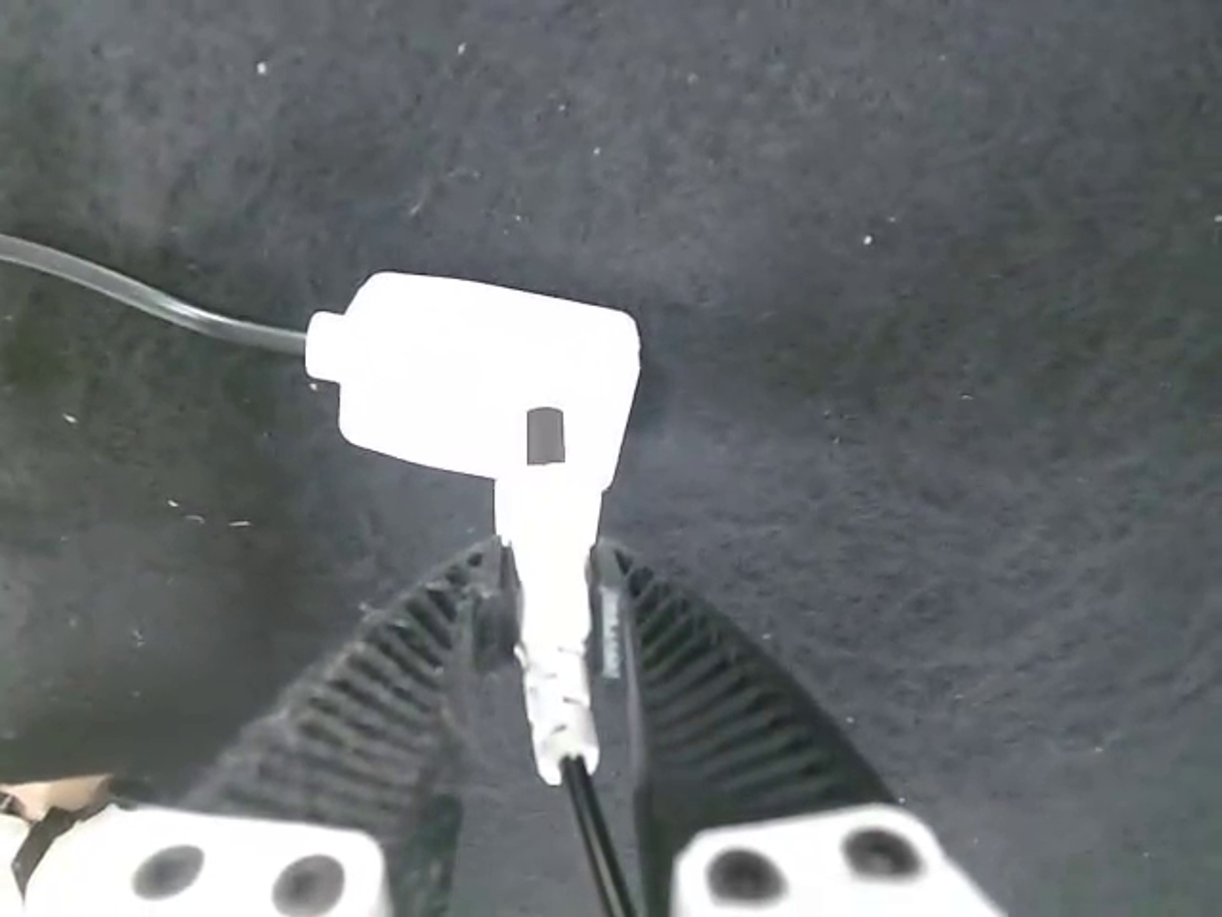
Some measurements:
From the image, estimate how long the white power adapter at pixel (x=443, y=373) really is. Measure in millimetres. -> Approx. 55 millimetres.
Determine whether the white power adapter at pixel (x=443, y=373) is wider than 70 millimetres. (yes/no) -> No.
